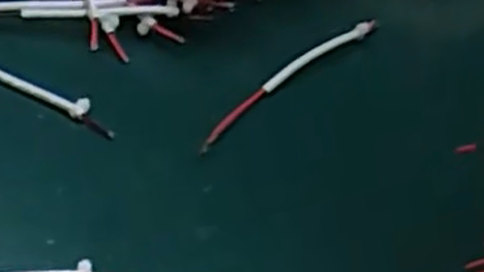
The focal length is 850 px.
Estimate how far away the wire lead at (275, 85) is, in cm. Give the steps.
Edge pixels: (202, 144), (374, 20)
True size ≈ 10.3 cm
Size in pixels = √((374 - 202)² + (144 - 20)²) = 212 px
Distance = focal length × true size / size in pixels = 850 × 10.3 / 212 = 41.3 cm
